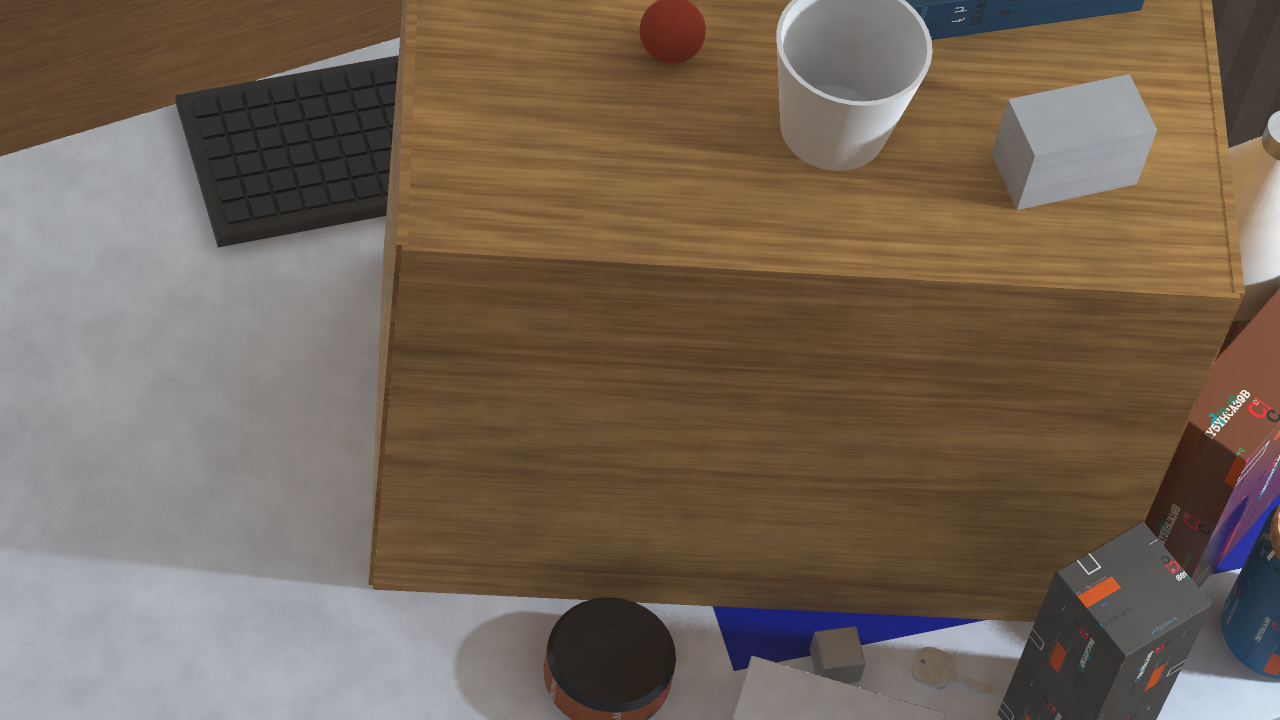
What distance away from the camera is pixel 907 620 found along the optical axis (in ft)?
7.899

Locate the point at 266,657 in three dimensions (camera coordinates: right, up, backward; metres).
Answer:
(-0.245, -0.196, -2.342)

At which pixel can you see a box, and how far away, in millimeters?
(1109, 635), 2194 millimeters

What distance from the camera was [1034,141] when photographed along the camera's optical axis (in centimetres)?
206.7

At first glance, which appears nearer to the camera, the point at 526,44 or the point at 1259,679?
the point at 526,44

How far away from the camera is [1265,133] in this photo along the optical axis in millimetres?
2279

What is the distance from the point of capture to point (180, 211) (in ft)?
8.292

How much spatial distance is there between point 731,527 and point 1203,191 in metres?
0.392

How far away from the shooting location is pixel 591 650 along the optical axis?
2330 mm

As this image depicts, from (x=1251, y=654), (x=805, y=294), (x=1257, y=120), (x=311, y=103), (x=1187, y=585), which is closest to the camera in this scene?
(x=805, y=294)

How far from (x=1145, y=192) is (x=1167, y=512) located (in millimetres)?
303

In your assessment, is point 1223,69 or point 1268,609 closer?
point 1268,609

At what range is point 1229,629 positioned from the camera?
2408 mm

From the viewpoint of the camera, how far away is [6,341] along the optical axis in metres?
2.454

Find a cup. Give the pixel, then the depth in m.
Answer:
(847, 76), 2.131 m

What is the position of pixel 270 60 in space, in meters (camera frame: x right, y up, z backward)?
(-0.358, 0.290, -3.457)

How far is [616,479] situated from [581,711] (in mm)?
167

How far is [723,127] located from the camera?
2117 millimetres

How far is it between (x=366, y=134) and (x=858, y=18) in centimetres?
56.6
